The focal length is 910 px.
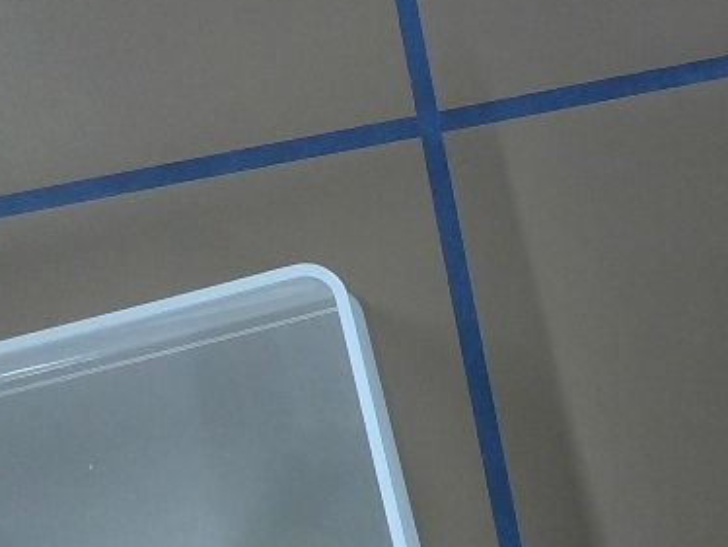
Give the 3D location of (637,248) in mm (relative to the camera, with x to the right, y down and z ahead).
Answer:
(122, -11, 395)

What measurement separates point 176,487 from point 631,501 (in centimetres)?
20.1

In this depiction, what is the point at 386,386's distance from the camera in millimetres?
408

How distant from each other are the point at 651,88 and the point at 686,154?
0.111ft

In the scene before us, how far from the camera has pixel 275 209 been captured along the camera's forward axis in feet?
1.360

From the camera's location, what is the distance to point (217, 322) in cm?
41.6

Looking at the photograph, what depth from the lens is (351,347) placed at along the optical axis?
1.022 ft

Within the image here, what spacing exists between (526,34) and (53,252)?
23.7cm

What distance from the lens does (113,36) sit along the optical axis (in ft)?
1.392

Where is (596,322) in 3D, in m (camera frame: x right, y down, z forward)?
(0.103, 0.022, 0.397)

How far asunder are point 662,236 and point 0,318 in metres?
0.301

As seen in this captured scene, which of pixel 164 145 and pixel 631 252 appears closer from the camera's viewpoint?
pixel 631 252

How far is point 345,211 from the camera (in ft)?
1.348

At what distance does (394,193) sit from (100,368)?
154mm

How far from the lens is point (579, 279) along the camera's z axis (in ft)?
1.306

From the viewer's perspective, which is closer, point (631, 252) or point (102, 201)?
point (631, 252)

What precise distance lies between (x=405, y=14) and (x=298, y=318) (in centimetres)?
14.6

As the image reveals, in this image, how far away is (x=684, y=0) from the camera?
1.291 ft

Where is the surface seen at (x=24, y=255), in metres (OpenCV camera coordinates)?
(-0.154, -0.008, 0.428)

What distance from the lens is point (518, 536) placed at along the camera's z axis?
1.313ft
